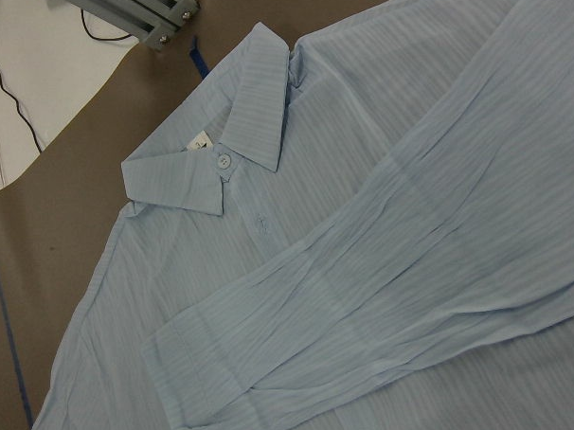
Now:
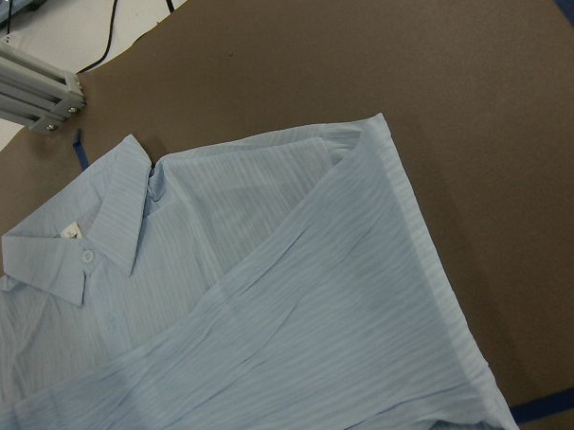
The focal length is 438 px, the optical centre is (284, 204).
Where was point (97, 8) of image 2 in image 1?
out of view
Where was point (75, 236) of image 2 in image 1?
[204, 145]
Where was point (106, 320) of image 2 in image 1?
[255, 221]
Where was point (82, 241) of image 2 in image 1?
[216, 147]
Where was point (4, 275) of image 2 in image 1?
[128, 201]
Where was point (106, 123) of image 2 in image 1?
[225, 23]
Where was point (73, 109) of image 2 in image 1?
[187, 14]
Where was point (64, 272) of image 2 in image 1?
[198, 184]
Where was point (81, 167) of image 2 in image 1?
[201, 75]
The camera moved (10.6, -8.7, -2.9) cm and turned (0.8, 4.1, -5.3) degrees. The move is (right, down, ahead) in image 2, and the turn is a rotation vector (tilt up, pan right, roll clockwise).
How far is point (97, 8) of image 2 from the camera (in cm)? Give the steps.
Match in image 1: out of view, so can't triangulate
Depth ≈ 62.3 cm
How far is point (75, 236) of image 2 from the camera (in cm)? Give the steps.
Match in image 1: (204, 145)
Lens distortion: small
With the camera's turn undone = (204, 145) rotated by (-0.8, -4.1, 5.3) degrees = (177, 142)
Disparity in x = 177 - 75 = 102 px
Pixels from centre = 177 - 284 = -107 px
Depth = (focal length × move right - pixels from centre × move ahead) / disparity = (438 × 10.6 - (-107) × (-2.9)) / 102 = (4642.8 - 310.3) / 102 = 4332.5 / 102 = 42.5 cm
